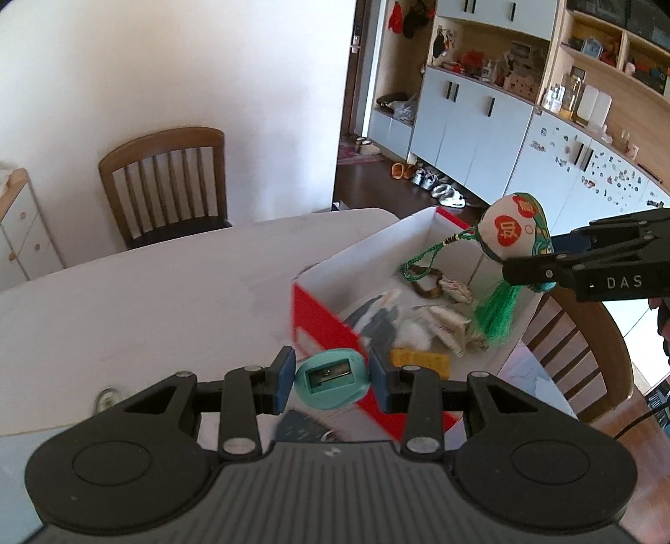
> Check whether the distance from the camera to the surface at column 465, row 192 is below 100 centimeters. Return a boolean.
false
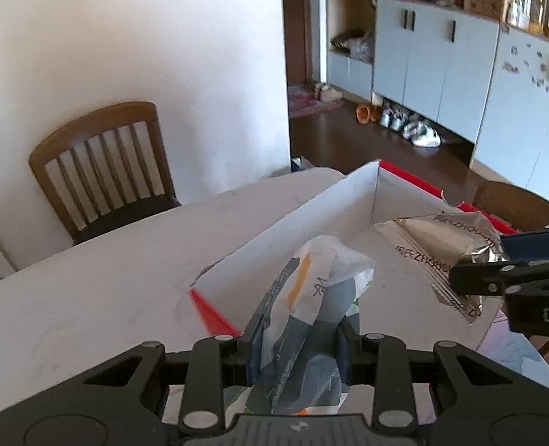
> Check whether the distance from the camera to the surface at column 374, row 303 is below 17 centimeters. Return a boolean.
false
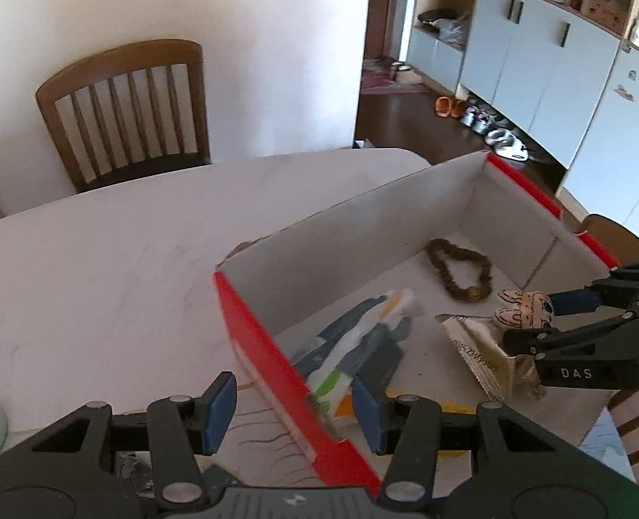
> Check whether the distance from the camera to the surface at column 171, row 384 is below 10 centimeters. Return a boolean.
false
